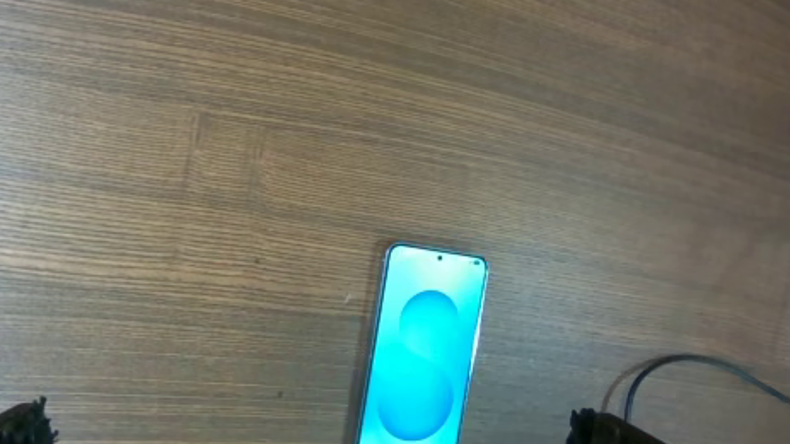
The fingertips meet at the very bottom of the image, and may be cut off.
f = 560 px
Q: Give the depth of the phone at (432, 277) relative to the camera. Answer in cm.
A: 34.2
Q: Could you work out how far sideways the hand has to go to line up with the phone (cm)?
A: 6.9 right
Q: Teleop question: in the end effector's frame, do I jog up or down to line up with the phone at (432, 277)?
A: down
